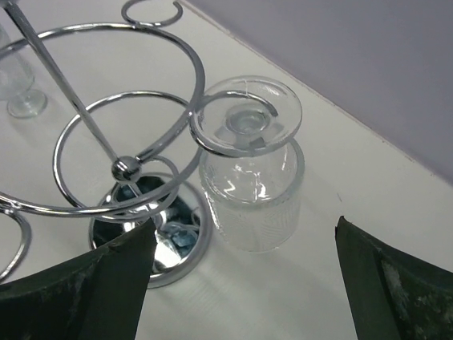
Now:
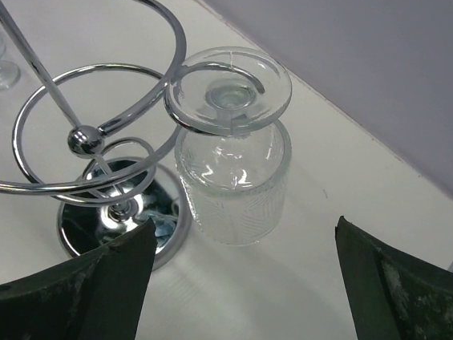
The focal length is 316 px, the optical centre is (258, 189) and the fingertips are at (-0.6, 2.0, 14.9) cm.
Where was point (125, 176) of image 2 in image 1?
[155, 196]
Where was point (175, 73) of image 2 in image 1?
[198, 103]
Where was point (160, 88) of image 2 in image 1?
[186, 117]
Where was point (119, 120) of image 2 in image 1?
[153, 149]
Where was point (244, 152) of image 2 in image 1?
[262, 169]
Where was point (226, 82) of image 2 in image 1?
[243, 108]
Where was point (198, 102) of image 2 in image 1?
[219, 127]
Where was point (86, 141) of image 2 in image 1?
[127, 169]
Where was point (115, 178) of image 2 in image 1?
[146, 199]
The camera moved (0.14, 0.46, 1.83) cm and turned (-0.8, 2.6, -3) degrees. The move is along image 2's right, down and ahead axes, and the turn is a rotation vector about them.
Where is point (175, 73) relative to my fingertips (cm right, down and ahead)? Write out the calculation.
Same point in image 1: (198, 103)
Lens distortion: small
Corrected for the turn = (198, 103) rotated by (0.8, -2.6, 3) degrees = (188, 94)
Shift in y = 94 - 73 = 21 px
Pixels from centre = 94 - 189 = -95 px
Depth = (focal length × move down - pixels from centre × move ahead) / shift = (316 × 0.46 - (-95) × 1.83) / 21 = (145.36 - (-173.85)) / 21 = 319.21 / 21 = 15.2 cm
Right of the camera = (x - centre x) × depth / focal length = (175 - 258) × 15.2 / 316 = -4.0 cm
Down from the camera = (y - centre y) × depth / focal length = (73 - 189) × 15.2 / 316 = -5.6 cm
From the fingertips = (right, down, depth) - fingertips = (-4.0, -5.6, 15.2) - (-0.6, 2.0, 14.9) = (-3.4, -7.6, 0.3) cm
Is that point where the fingertips would close? no
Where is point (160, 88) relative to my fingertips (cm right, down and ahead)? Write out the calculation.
Same point in image 1: (186, 117)
Lens distortion: small
Corrected for the turn = (186, 117) rotated by (0.8, -2.6, 3) degrees = (175, 107)
Shift in y = 107 - 88 = 19 px
Pixels from centre = 107 - 189 = -82 px
Depth = (focal length × move down - pixels from centre × move ahead) / shift = (316 × 0.46 - (-82) × 1.83) / 19 = (145.36 - (-150.06)) / 19 = 295.42 / 19 = 15.5 cm
Right of the camera = (x - centre x) × depth / focal length = (160 - 258) × 15.5 / 316 = -4.8 cm
Down from the camera = (y - centre y) × depth / focal length = (88 - 189) × 15.5 / 316 = -5.0 cm
From the fingertips = (right, down, depth) - fingertips = (-4.8, -5.0, 15.5) - (-0.6, 2.0, 14.9) = (-4.2, -7.0, 0.6) cm
Is that point where the fingertips would close? no
